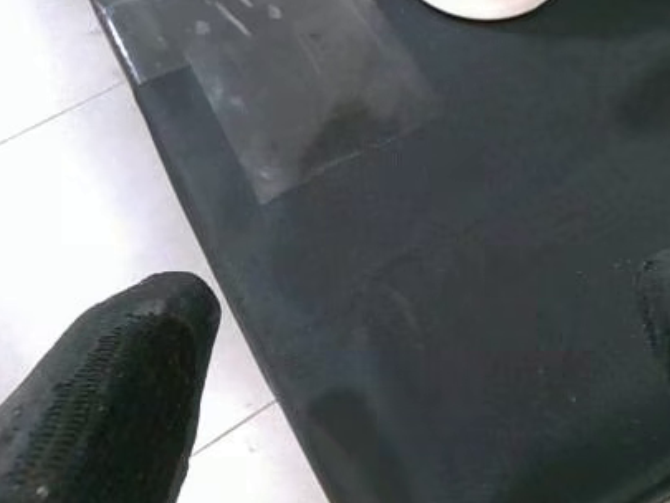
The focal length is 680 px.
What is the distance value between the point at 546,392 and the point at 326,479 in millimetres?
63

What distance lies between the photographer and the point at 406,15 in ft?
0.74

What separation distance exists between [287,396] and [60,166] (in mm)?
847

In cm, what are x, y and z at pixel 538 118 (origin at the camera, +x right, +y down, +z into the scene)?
(6.5, -4.3, 20.8)

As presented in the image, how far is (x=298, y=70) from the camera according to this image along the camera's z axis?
22.1 centimetres

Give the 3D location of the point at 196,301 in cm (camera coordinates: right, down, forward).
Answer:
(-1.9, 0.7, 9.6)

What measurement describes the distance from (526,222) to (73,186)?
0.84 metres

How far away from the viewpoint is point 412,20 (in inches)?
8.90

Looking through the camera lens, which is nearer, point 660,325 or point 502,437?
point 660,325

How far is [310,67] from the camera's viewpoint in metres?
0.22

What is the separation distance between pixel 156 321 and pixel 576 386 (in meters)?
0.13

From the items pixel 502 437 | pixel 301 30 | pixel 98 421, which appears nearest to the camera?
pixel 98 421

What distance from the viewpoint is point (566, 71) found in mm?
214

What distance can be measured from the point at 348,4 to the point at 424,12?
27 mm

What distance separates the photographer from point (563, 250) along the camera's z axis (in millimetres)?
191

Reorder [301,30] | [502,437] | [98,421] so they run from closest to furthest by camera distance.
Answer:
1. [98,421]
2. [502,437]
3. [301,30]

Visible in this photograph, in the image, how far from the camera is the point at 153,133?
0.22m

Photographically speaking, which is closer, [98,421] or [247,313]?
[98,421]

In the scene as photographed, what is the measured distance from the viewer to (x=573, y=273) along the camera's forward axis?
0.19 m

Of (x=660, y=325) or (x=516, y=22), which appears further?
(x=516, y=22)

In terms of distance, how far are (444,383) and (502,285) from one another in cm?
3.3

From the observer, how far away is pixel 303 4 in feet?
0.76

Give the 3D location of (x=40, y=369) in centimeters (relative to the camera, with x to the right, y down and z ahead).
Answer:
(-3.2, 1.3, 7.5)
